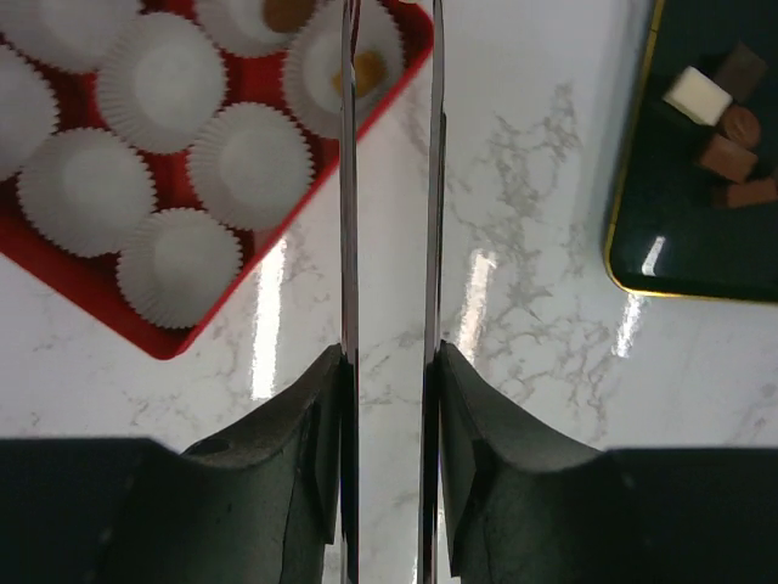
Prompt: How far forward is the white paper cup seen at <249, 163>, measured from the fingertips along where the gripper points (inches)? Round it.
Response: 7 in

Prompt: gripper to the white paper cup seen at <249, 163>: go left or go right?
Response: left

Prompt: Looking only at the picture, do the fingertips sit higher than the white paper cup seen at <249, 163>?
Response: no

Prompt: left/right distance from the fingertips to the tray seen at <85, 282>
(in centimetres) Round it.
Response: 19 cm to the left

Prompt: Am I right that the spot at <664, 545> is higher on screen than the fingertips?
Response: no

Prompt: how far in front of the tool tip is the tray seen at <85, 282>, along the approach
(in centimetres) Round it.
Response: 11 cm

